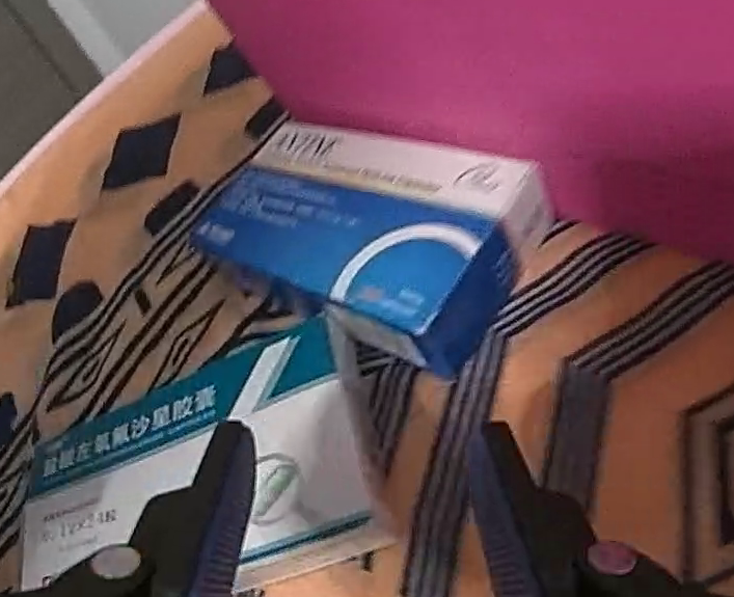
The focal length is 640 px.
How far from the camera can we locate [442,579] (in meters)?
0.14

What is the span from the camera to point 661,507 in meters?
0.12

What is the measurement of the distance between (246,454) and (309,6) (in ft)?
0.41

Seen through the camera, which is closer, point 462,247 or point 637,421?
point 637,421

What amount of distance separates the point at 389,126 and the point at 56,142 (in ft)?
1.03

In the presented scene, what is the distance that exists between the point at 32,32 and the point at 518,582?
4.745 feet

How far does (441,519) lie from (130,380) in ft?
0.43

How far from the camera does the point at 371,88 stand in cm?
18.6

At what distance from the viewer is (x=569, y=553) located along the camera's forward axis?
3.11 inches

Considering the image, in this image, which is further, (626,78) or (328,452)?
(328,452)

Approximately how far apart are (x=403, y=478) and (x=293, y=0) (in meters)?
0.13

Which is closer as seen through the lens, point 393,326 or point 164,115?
point 393,326

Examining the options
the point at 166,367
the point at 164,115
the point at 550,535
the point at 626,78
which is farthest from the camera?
the point at 164,115

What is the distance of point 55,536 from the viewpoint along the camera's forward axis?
6.51 inches

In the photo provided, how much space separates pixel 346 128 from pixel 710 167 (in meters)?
0.13

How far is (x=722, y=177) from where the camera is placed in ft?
0.41

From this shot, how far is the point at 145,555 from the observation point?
0.08 metres

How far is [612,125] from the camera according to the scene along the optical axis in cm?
13.7

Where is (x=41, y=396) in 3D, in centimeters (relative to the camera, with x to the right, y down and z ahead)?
(-13.4, 4.1, 23.7)

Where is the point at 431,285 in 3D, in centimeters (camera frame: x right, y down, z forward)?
(1.6, -0.3, 15.7)

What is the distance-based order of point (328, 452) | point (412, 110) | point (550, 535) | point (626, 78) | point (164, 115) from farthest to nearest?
1. point (164, 115)
2. point (412, 110)
3. point (328, 452)
4. point (626, 78)
5. point (550, 535)

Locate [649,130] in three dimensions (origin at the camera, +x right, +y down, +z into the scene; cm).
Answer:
(6.3, -3.7, 13.0)

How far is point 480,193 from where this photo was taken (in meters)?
0.17
